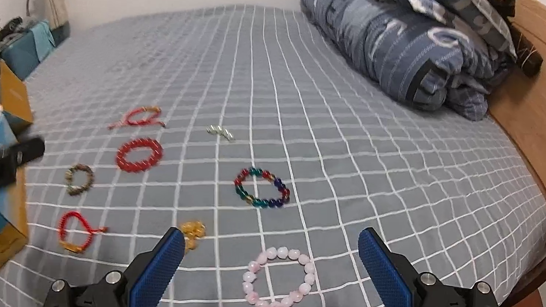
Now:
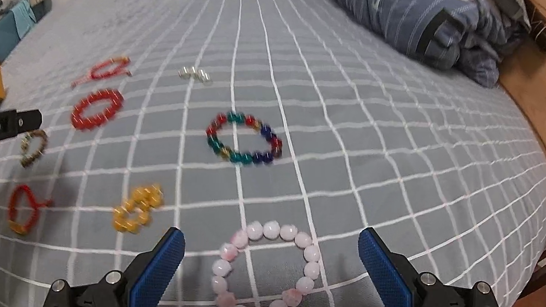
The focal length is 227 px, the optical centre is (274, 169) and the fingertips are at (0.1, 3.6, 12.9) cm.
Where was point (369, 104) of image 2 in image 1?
[358, 157]
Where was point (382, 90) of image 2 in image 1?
[370, 143]
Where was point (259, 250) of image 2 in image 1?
[274, 266]
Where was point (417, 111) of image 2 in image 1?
[400, 158]
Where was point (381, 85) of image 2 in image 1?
[370, 138]
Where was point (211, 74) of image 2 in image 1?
[234, 132]
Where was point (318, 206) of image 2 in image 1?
[315, 237]
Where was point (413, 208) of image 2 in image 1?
[386, 238]
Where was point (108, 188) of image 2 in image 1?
[160, 221]
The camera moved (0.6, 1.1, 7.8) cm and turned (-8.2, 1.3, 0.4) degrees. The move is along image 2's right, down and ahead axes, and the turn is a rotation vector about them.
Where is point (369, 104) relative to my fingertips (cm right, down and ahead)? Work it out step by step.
In image 1: (358, 157)
Lens distortion: too large to triangulate
Estimated depth ≈ 24.3 cm
Right of the camera ≈ 11.3 cm
Down from the camera ≈ -7.6 cm
From the fingertips = (right, down, depth) - fingertips = (11.3, -7.6, 24.3) - (0.1, 3.6, 12.9) = (11.2, -11.2, 11.4) cm
Is that point where the fingertips would close? no
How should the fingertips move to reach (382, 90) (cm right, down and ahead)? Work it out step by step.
In image 1: (370, 143)
Lens distortion: too large to triangulate
Estimated depth ≈ 26.2 cm
Right of the camera ≈ 14.3 cm
Down from the camera ≈ -10.4 cm
From the fingertips = (right, down, depth) - fingertips = (14.3, -10.4, 26.2) - (0.1, 3.6, 12.9) = (14.2, -14.0, 13.3) cm
Is that point where the fingertips would close? no
